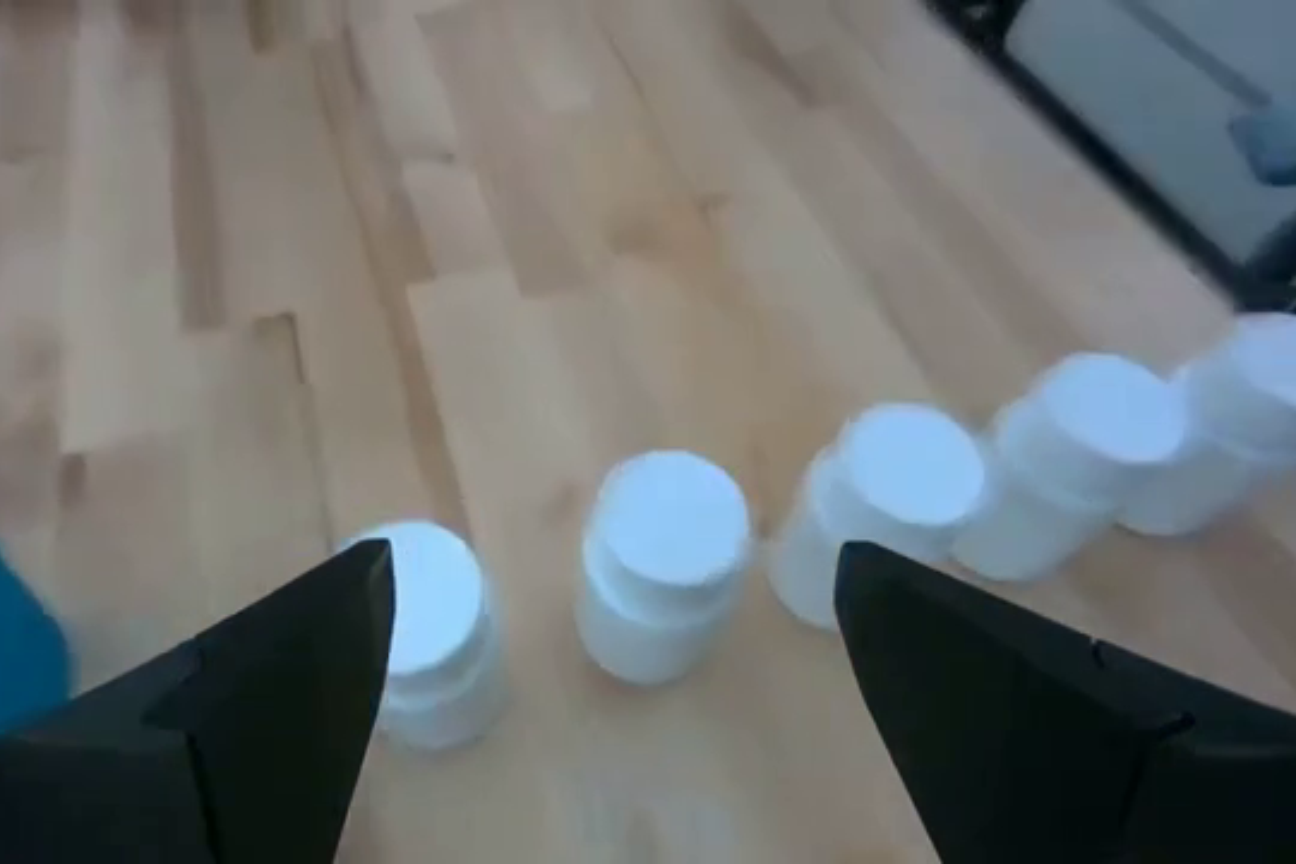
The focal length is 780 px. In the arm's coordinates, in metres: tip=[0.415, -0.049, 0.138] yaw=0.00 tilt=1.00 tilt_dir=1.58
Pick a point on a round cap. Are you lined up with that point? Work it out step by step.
Round cap: at (1095, 430)
Where the gripper would land if it went straight down: (593, 803)
Offset right in the picture ≈ 0.136 m
Offset up in the picture ≈ 0.075 m
Picture right, in the arm's axes = (cos(yaw), sin(yaw)) = (cos(0.00), sin(0.00)) = (1.000, 0.000)
Picture up, in the arm's axes = (-sin(yaw), cos(yaw)) = (0.000, 1.000)
Move = offset right × picture right + offset up × picture up = 0.136 × (1.000, 0.000) + 0.075 × (0.000, 1.000) = (0.136, 0.075) m
New position = tip + move = (0.415, -0.049) + (0.136, 0.075) = (0.551, 0.026) m
Distance to move = √(0.136² + 0.075²) = 0.155 m
Lined up (within 0.02 m)? 0.155 ≥ 0.02, so no
